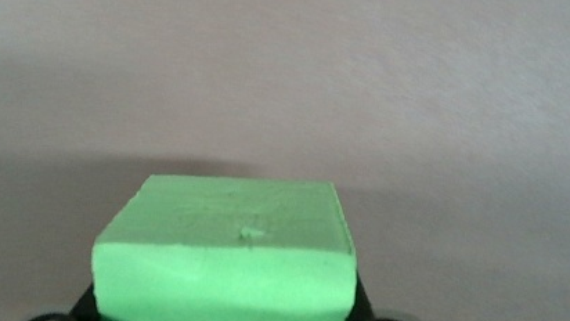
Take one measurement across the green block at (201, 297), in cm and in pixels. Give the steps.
Physical span ≈ 5.7 cm
Endpoints: (96, 297), (353, 297)
Apparent span = 353 - 96 = 257 px
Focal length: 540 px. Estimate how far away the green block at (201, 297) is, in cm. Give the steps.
Depth = focal length * physical span / apparent span = 540 * 5.7 / 257 = 12.0 cm
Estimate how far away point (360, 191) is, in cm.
23.2
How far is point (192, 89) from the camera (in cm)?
22.5
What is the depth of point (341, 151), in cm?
23.1
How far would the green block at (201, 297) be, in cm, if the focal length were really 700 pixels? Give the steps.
Depth = focal length * physical span / apparent span = 700 * 5.7 / 257 = 15.5 cm
